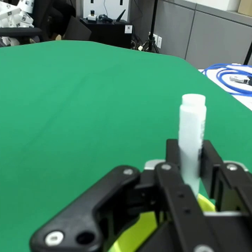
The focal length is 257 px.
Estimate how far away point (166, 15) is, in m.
2.695
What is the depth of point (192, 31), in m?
2.390
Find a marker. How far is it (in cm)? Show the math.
Location: (192, 129)
Opposite edges: (178, 144), (201, 146)
Size in the image = sqrt((201 - 178)^2 + (146 - 144)^2) = 23 px
Real size ≈ 1.4 cm
Depth = focal length * real size / size in the image = 257 * 1.4 / 23 = 15.6 cm
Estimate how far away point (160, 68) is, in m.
0.757
